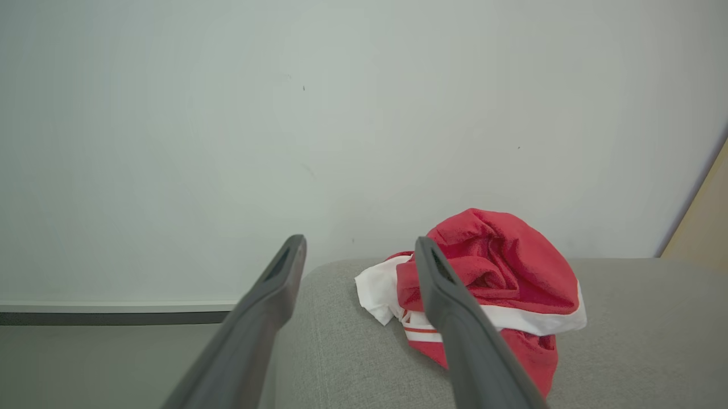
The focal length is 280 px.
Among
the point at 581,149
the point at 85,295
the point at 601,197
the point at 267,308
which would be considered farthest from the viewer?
the point at 601,197

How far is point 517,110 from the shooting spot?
2.156 feet

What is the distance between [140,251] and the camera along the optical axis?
60.4 cm

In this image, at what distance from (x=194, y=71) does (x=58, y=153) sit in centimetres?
30.2

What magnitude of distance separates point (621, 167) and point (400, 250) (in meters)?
0.727

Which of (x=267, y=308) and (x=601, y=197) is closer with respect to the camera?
(x=267, y=308)

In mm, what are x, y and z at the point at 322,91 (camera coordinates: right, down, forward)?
(-78, -267, 552)

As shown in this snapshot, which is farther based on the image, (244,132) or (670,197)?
(670,197)

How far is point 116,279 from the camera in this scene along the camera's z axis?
2.026 feet

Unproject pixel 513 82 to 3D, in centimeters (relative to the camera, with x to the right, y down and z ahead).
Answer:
(34.5, -33.0, 62.5)

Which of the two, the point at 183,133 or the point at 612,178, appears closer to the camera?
the point at 183,133

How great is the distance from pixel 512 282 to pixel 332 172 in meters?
0.467

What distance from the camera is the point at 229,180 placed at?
585 millimetres

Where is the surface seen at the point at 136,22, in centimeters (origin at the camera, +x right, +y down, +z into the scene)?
(-37.6, -34.1, 44.2)

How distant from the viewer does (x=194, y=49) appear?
477mm

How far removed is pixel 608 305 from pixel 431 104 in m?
0.488

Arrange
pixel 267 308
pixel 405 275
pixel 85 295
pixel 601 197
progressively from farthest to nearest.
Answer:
pixel 601 197, pixel 85 295, pixel 405 275, pixel 267 308

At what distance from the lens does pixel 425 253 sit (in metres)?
0.099

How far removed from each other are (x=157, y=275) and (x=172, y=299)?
7.4cm

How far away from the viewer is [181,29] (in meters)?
0.461

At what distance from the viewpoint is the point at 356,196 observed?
0.663 m

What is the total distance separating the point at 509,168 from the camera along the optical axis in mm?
723

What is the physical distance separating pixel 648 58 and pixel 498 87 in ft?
1.505
